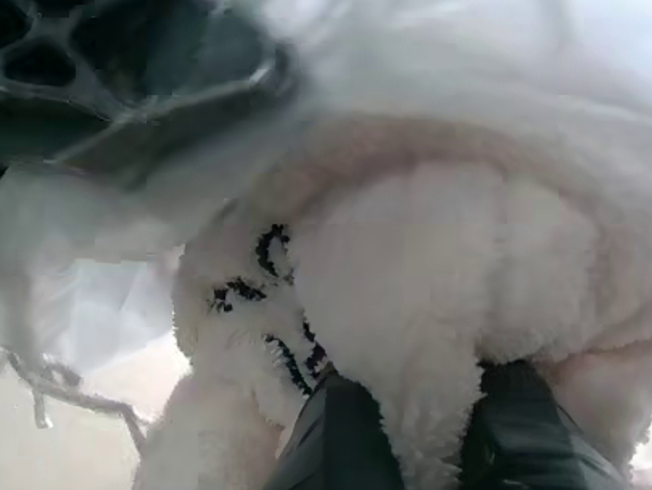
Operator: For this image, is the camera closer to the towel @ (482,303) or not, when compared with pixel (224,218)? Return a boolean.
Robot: true
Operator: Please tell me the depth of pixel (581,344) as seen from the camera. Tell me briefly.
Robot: It's roughly 75 mm from the lens.
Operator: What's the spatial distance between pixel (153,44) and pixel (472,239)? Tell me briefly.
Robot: 48 mm
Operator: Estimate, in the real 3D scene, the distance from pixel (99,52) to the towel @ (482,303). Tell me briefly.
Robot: Looks like 59 mm.
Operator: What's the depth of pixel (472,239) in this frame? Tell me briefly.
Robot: Maybe 72 mm.
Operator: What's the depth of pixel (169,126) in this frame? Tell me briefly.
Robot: Around 87 mm.
